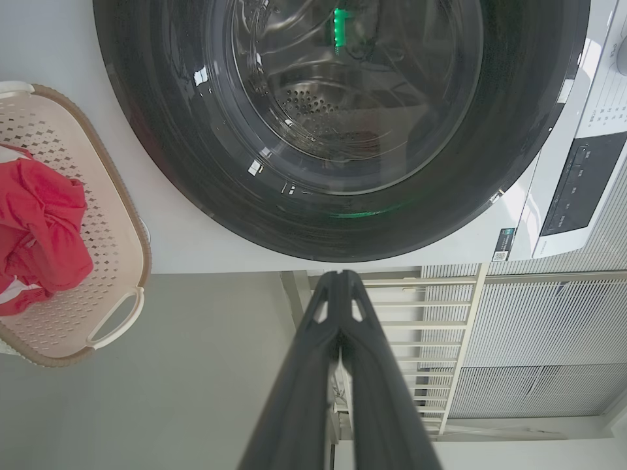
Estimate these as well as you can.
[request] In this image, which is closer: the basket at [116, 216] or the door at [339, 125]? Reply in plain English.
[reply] It looks like the door is nearer.
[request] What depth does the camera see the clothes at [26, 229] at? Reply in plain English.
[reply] About 30 cm.
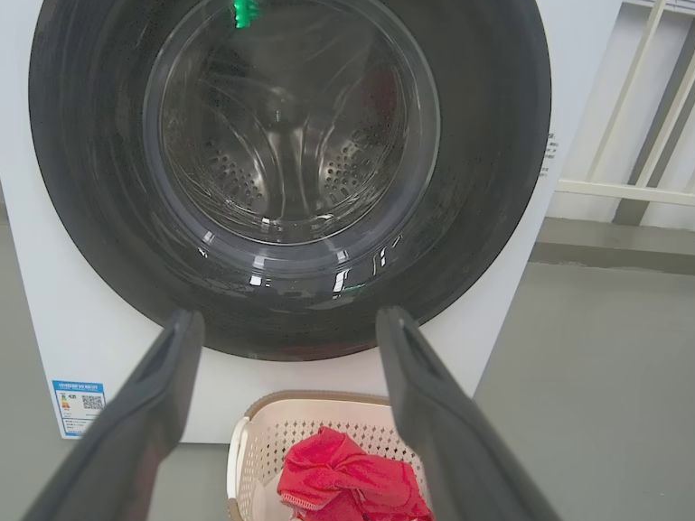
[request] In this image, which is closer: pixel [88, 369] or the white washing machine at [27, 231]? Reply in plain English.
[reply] It looks like the white washing machine at [27, 231] is nearer.
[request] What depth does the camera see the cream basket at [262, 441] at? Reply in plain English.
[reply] About 56 cm.
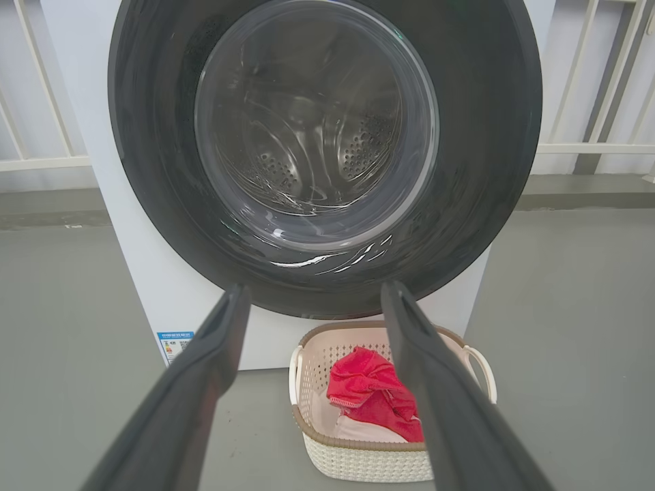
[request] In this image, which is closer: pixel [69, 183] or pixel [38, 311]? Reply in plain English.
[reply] It looks like pixel [38, 311] is nearer.
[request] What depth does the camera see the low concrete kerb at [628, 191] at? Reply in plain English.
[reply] About 128 cm.
